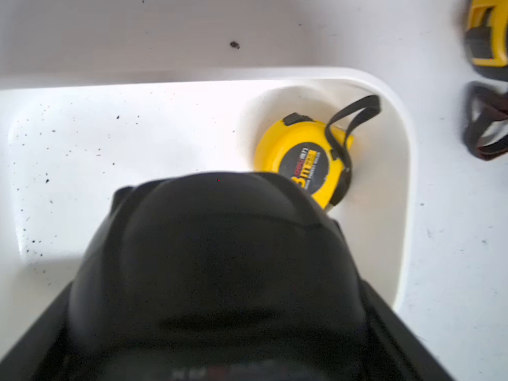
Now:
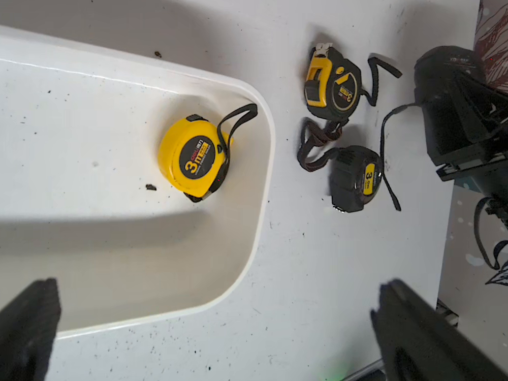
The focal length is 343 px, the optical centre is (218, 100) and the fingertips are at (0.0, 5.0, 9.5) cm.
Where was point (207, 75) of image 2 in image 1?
[299, 72]
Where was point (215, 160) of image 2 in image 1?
[329, 170]
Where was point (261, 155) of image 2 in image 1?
[396, 155]
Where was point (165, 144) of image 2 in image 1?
[259, 157]
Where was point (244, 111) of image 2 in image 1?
[360, 108]
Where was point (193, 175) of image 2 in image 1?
[301, 191]
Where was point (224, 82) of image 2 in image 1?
[324, 76]
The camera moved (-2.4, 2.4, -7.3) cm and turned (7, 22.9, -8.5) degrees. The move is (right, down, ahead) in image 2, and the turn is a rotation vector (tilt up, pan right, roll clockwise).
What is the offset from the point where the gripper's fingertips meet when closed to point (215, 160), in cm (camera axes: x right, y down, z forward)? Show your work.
Same point in image 1: (329, 170)
Lens distortion: small
With the camera's turn undone = (329, 170) rotated by (-7, -22.9, 8.5) degrees = (175, 217)
Disparity in y = 217 - 160 = 57 px
Pixels from centre = 217 - 100 = 117 px
Depth = (focal length * move down - pixels from centre * move ahead) / disparity = (343 * 2.4 - 117 * (-7.3)) / 57 = (823.2 - (-854.1)) / 57 = 1677.3 / 57 = 29.4 cm
Right of the camera: about -0.3 cm
Down from the camera: about 4.9 cm
From the fingertips = (right, down, depth) - fingertips = (-0.3, 4.9, 29.4) - (0.0, 5.0, 9.5) = (-0.3, -0.1, 19.9) cm
Is that point where the fingertips would close? no
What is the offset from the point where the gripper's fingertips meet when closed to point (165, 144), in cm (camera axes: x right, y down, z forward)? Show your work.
Same point in image 1: (259, 157)
Lens distortion: small
With the camera's turn undone = (259, 157) rotated by (-7, -22.9, 8.5) degrees = (105, 200)
Disparity in x = 105 - 165 = -60 px
Pixels from centre = 105 - 218 = -113 px
Depth = (focal length * move right - pixels from centre * move ahead) / disparity = (343 * (-2.4) - (-113) * (-7.3)) / (-60) = (-823.2 - 824.9) / (-60) = -1648.1 / (-60) = 27.5 cm
Right of the camera: about -4.3 cm
Down from the camera: about 3.3 cm
From the fingertips = (right, down, depth) - fingertips = (-4.3, 3.3, 27.5) - (0.0, 5.0, 9.5) = (-4.3, -1.7, 18.0) cm
Is that point where the fingertips would close? no
